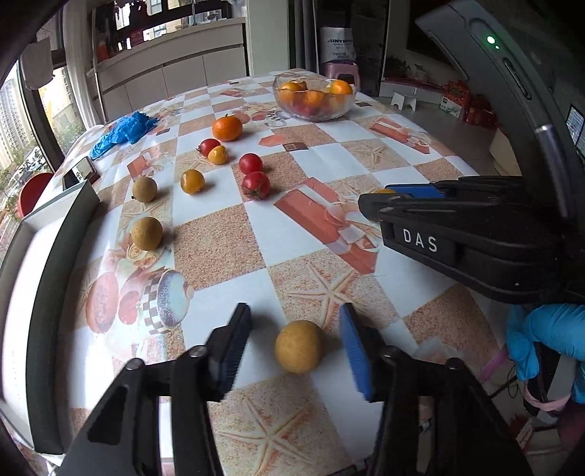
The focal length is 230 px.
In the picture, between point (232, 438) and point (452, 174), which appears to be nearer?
point (232, 438)

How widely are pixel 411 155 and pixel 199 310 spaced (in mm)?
276

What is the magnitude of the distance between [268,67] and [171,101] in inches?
43.96

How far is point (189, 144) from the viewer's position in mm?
257

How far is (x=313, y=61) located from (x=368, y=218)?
1.653 meters

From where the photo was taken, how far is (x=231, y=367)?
78 mm

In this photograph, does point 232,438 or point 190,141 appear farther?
point 190,141

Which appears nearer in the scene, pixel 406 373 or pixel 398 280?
pixel 406 373

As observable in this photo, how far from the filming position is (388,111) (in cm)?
31.3

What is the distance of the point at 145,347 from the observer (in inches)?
4.38

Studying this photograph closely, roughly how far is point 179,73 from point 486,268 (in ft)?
5.739

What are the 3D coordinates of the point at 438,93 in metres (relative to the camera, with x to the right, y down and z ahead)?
(1.855, -2.033, 1.948)

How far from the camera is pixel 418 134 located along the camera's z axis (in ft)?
0.869

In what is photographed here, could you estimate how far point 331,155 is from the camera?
0.227m

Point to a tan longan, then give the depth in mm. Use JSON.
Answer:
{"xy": [299, 346], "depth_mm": 95}

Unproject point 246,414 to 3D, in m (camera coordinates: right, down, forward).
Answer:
(-0.025, 0.085, 0.092)

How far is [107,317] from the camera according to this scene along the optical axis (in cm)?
12.0

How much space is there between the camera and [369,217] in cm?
16.5
